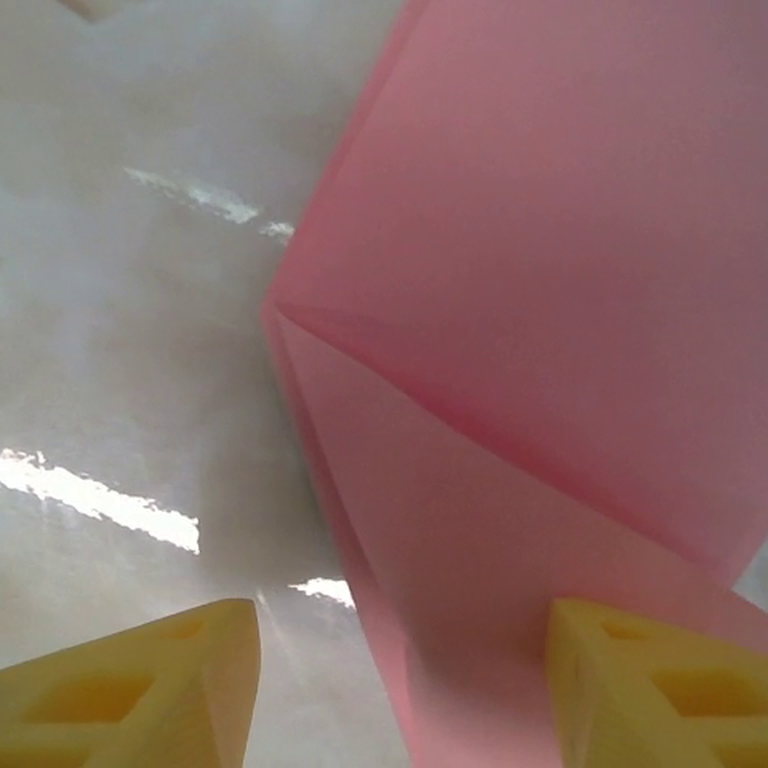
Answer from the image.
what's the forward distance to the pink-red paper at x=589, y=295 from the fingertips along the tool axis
~2.9 centimeters
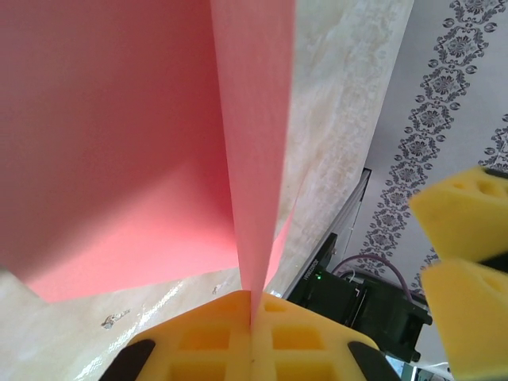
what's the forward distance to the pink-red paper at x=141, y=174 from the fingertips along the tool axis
~2.7 centimeters
